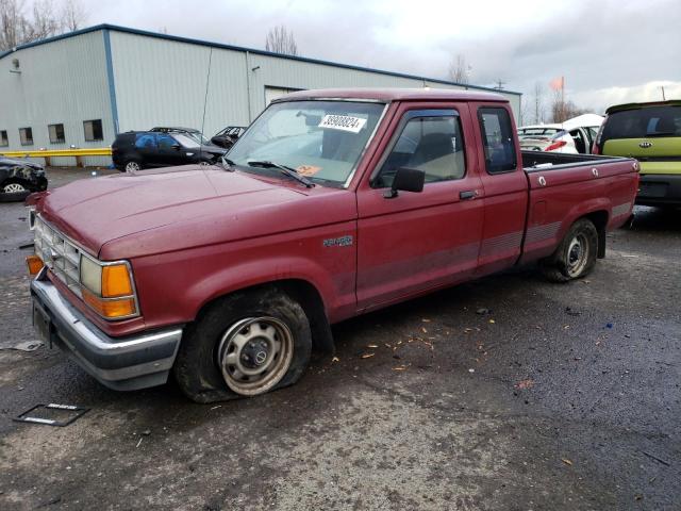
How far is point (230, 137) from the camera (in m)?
5.766
